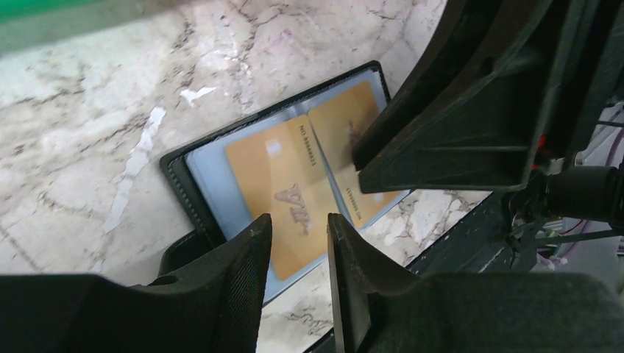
The longest visible dimension of the tan credit card at (x=276, y=159) is 3.4 inches.
The scene depth at the tan credit card at (x=276, y=159) is 7.2 inches.
